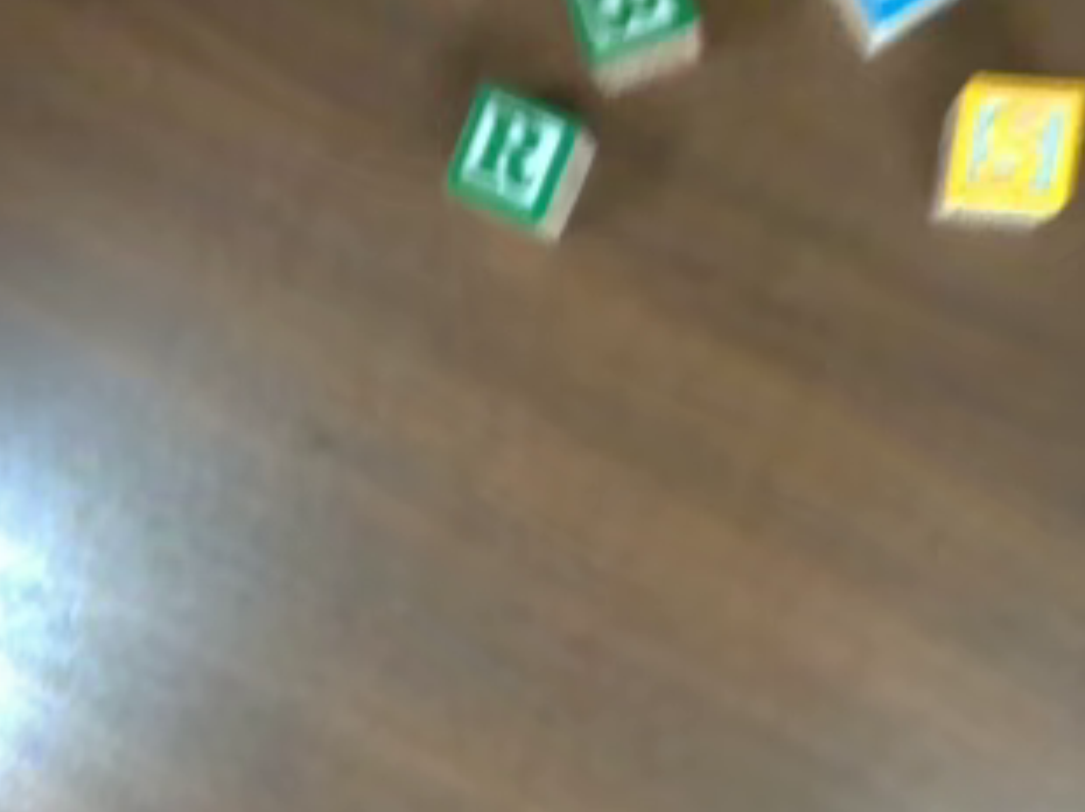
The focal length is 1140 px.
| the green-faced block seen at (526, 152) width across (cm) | 3 |
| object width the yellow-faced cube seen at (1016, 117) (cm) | 3 |
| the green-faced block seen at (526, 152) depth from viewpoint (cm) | 31 |
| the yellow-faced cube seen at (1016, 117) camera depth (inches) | 11 |
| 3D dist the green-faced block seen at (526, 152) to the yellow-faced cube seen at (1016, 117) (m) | 0.13 |
